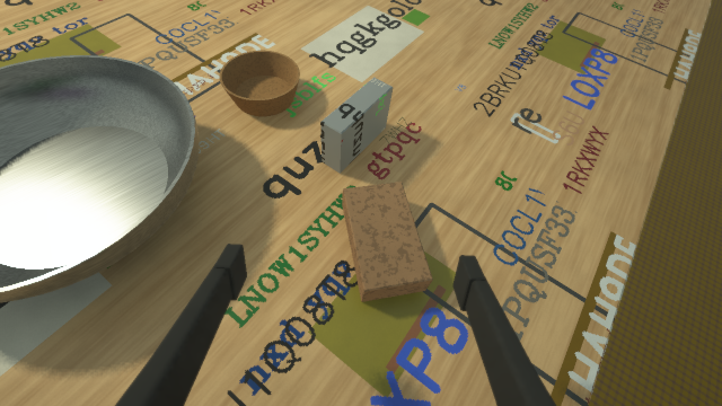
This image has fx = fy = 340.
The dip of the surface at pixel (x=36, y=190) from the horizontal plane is 0 deg.
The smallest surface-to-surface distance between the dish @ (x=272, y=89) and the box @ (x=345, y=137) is 54 mm.
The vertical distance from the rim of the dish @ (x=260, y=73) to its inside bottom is 20 mm.
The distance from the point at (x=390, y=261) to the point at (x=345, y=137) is 89 mm.
